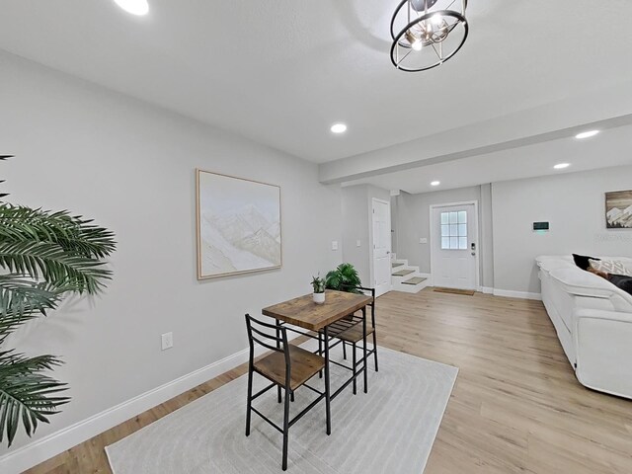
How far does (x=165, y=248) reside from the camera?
6.86 feet

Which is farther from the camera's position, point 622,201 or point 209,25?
point 622,201

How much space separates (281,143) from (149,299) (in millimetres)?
2006

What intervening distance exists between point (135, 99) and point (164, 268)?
1325 millimetres

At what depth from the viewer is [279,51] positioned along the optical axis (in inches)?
58.4

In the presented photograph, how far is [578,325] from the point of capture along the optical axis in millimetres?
2135

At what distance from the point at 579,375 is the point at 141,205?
3856 mm

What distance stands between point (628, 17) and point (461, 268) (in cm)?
524

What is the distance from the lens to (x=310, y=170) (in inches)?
140

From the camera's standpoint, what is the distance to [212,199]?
2385 mm

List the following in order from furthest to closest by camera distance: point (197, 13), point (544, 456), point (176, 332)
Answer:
point (176, 332), point (544, 456), point (197, 13)

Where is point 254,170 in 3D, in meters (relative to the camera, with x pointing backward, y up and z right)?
(-2.79, 0.73, -0.68)

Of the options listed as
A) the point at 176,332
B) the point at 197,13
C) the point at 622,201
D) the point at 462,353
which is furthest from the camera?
the point at 622,201

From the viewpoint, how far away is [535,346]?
292cm

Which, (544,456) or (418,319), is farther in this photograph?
(418,319)

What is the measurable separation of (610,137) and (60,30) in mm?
4930

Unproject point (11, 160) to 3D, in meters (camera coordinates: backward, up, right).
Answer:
(-1.48, 0.44, -1.77)

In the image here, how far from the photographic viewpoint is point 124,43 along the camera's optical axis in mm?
1406

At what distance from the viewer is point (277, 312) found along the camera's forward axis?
6.35 ft

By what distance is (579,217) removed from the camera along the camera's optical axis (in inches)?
176

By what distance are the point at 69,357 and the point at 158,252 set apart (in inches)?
32.9

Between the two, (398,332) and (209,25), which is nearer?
(209,25)

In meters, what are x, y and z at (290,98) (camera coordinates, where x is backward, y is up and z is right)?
(-1.97, 1.08, -0.20)
